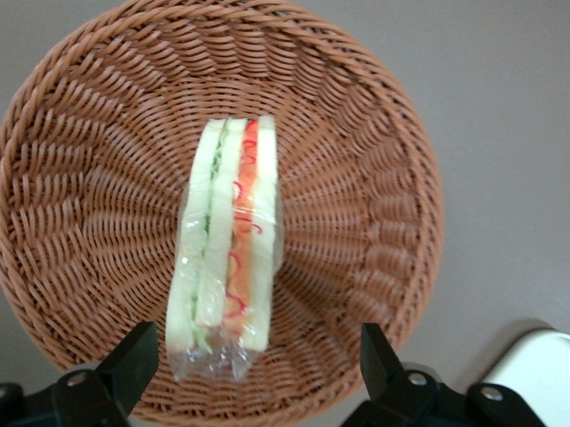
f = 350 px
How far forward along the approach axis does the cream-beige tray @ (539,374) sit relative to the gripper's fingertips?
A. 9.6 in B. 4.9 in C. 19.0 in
B.
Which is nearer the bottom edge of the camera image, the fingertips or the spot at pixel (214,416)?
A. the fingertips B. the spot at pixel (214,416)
B.
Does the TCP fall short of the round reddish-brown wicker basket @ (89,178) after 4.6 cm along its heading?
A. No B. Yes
B.
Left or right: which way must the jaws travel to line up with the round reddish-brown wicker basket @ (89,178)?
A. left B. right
A.
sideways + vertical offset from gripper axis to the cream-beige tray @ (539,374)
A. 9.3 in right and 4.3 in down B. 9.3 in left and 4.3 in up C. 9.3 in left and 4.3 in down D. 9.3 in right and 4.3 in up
A.
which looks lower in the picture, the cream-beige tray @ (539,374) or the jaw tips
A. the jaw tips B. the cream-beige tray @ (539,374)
B.
